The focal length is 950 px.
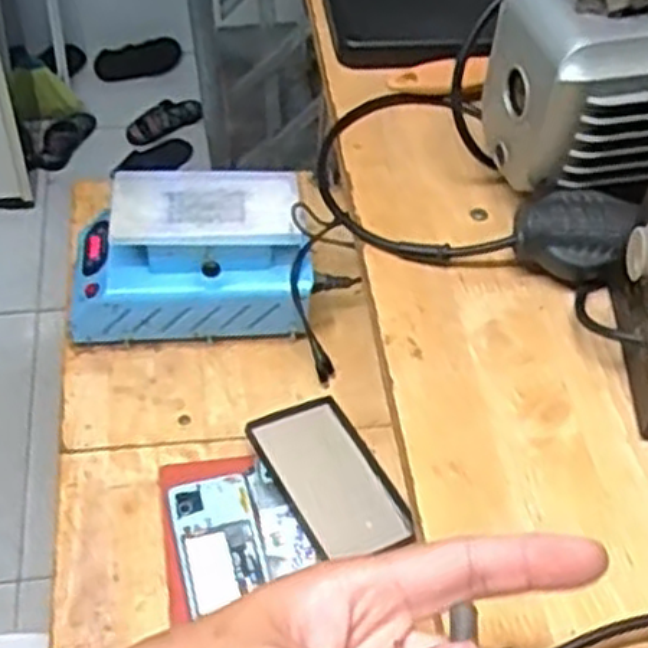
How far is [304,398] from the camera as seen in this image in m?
0.966

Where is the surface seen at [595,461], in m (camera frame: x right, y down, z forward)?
(0.137, 0.069, 0.474)

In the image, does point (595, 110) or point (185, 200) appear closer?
point (595, 110)

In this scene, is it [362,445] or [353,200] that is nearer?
[353,200]

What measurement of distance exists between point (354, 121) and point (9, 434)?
125.8 centimetres

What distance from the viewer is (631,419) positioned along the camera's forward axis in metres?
0.488

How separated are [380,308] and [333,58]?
0.774 ft

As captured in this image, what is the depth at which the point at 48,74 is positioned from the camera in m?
2.188

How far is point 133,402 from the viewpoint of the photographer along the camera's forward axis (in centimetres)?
96.1

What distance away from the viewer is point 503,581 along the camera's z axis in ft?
1.010

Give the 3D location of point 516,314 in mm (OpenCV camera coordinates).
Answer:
(108, -5, 531)

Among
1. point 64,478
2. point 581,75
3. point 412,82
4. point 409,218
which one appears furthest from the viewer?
point 64,478

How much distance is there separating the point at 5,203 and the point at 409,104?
1.590 m

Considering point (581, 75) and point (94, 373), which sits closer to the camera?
point (581, 75)

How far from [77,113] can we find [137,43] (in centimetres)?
30.5

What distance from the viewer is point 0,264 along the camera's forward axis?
1.962 meters

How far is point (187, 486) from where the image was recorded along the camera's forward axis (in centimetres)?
88.5

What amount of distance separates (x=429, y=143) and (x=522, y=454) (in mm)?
237

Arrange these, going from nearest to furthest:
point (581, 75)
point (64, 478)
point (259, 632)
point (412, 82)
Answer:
point (259, 632) → point (581, 75) → point (412, 82) → point (64, 478)

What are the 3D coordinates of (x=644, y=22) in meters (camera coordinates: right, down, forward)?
(0.165, -0.155, 0.486)

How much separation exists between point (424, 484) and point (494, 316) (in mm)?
115

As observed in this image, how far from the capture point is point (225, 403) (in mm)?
971

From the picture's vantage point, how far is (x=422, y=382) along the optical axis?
50.1cm
